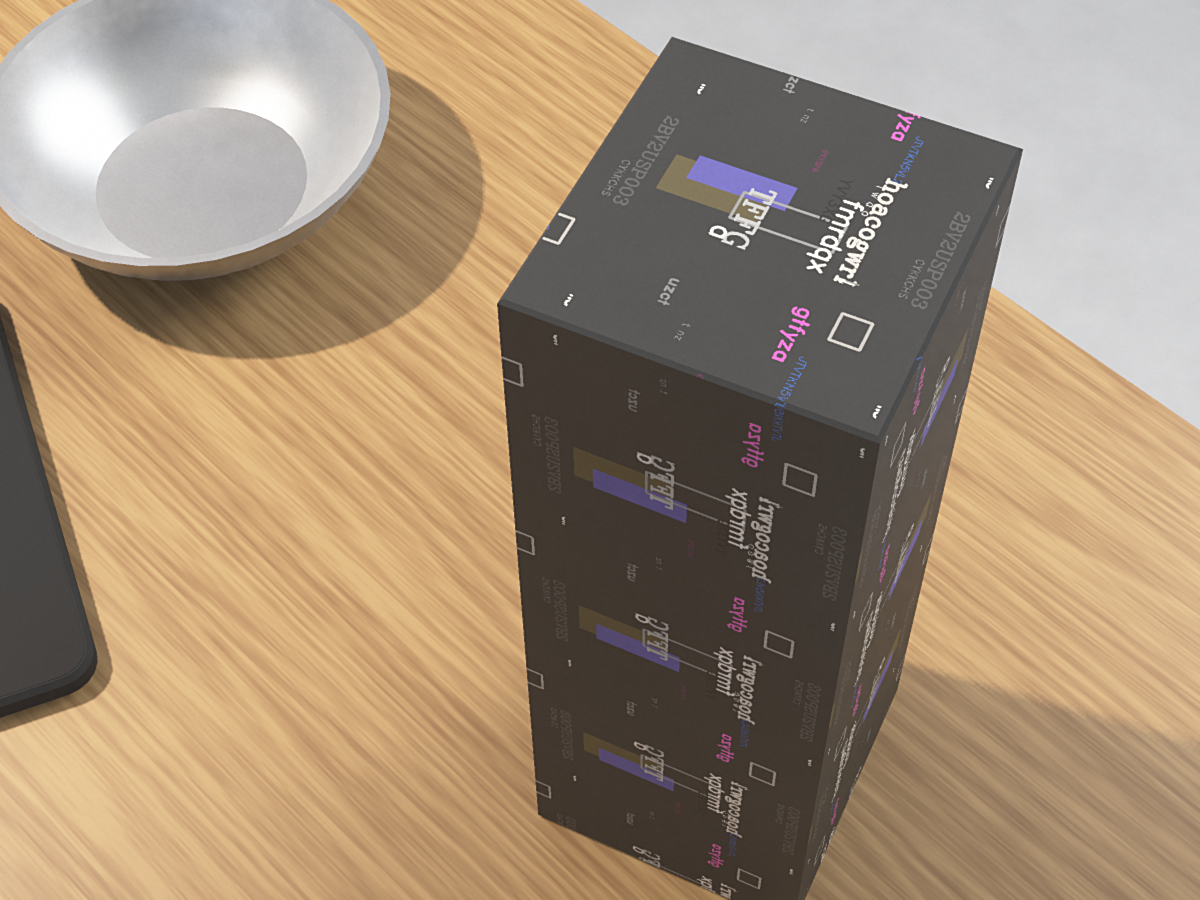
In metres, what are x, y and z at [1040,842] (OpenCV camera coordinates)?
(0.110, 0.098, 0.498)

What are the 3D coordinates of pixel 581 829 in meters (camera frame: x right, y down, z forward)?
(-0.005, 0.095, 0.497)

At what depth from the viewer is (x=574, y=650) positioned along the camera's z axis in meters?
0.42

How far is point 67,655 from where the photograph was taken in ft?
1.71

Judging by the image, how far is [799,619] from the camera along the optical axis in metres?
0.37

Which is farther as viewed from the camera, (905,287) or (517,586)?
(517,586)

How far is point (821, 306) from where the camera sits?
33.6cm

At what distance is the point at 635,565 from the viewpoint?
0.39 meters

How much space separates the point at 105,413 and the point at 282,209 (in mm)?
88

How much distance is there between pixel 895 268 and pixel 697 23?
1.38 m

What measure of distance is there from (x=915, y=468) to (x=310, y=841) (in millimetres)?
203

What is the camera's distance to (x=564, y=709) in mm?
448

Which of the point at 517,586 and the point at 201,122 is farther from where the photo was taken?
the point at 201,122

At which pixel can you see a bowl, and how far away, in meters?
[187,130], 0.639 meters

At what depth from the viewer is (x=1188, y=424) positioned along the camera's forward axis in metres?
0.57

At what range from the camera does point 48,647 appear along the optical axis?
0.52 metres

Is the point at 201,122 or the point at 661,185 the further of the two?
the point at 201,122

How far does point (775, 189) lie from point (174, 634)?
0.830 ft
